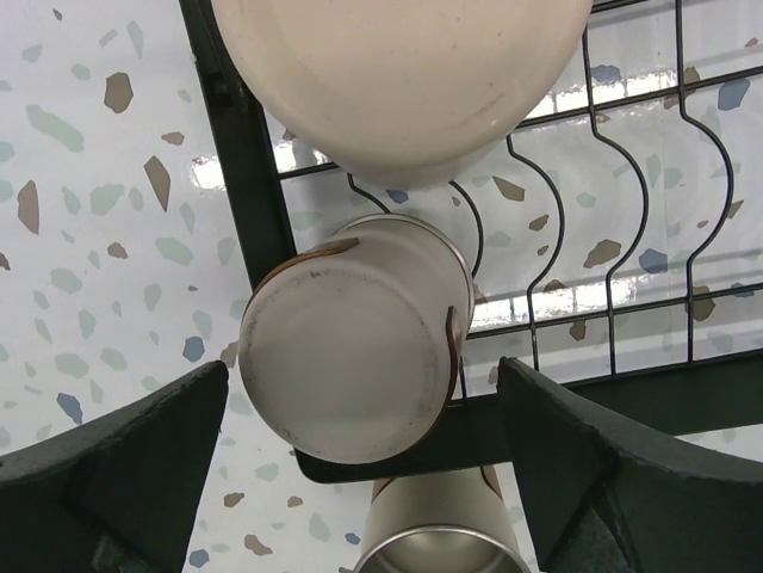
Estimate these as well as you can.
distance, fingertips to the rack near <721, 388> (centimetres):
15.7
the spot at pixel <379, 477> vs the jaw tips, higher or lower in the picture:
lower
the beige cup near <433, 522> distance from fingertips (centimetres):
8.2
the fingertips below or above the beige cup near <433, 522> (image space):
above
